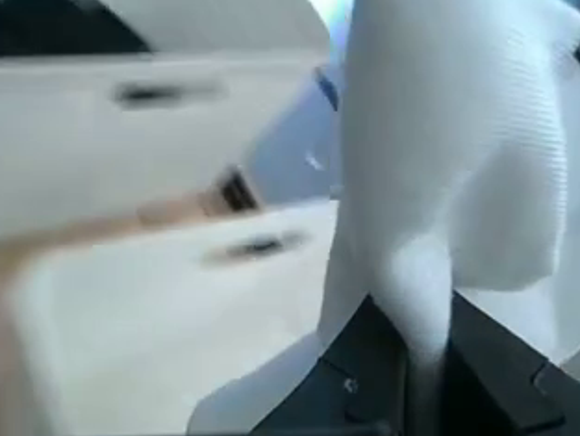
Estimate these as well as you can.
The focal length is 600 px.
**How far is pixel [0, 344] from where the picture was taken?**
The depth is 45.9 centimeters.

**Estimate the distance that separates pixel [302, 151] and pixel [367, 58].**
Estimated: 65.2 centimeters.

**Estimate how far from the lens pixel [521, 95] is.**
Its depth is about 9.0 centimeters.

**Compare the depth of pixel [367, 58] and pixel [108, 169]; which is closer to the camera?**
It's pixel [367, 58].

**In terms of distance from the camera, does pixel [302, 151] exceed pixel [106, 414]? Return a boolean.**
true

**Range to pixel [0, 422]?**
Roughly 44.2 centimeters from the viewpoint.

